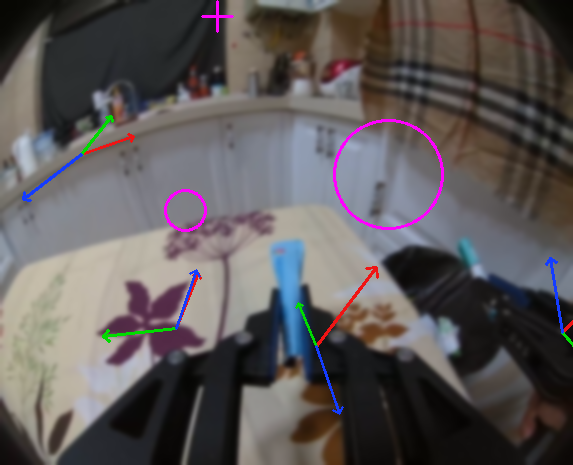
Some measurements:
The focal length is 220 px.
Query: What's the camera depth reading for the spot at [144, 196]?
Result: 34.0 inches or so.
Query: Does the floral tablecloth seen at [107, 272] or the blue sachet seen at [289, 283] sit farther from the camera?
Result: That's the floral tablecloth.
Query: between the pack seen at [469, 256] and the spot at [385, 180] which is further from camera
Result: Probably the spot at [385, 180].
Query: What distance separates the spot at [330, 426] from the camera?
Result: The depth is 4.5 inches.
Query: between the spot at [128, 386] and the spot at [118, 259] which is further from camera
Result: That would be the spot at [118, 259].
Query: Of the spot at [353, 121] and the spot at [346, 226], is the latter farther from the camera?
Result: No.
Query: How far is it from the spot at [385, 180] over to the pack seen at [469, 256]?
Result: Somewhere around 18.7 inches.
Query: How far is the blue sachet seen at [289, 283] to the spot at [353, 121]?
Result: Somewhere around 26.6 inches.
